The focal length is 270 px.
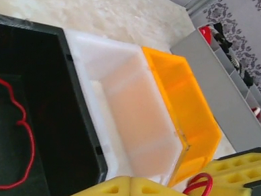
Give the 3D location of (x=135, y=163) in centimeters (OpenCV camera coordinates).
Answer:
(0.6, 8.4, 34.3)

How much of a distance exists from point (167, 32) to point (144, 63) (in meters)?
0.338

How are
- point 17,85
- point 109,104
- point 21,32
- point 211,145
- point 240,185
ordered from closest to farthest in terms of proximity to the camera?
point 240,185 < point 21,32 < point 17,85 < point 109,104 < point 211,145

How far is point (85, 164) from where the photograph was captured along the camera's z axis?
0.221m

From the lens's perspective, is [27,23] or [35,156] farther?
[35,156]

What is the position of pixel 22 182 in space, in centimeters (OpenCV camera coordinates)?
(-9.7, 7.6, 23.7)

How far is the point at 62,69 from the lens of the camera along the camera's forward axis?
0.785 ft

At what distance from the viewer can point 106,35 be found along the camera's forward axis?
44.7 cm

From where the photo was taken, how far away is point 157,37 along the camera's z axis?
593 mm

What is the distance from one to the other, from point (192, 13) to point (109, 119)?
2.019ft

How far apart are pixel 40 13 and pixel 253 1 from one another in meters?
0.626

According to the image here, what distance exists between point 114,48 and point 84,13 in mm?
153

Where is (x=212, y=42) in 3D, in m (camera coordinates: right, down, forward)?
(0.192, -0.130, 0.617)

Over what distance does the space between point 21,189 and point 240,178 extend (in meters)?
0.182

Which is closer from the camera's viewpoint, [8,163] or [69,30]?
[8,163]

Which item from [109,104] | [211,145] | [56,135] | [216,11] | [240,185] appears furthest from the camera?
[216,11]

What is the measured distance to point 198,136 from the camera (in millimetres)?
420

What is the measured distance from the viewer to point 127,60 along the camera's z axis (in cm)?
34.8

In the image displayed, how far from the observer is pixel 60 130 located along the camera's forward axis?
0.789 ft

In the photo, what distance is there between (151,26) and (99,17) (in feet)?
0.559

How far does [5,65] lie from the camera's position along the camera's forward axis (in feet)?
0.863

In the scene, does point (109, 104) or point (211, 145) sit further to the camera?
point (211, 145)

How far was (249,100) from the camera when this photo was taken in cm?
61.4
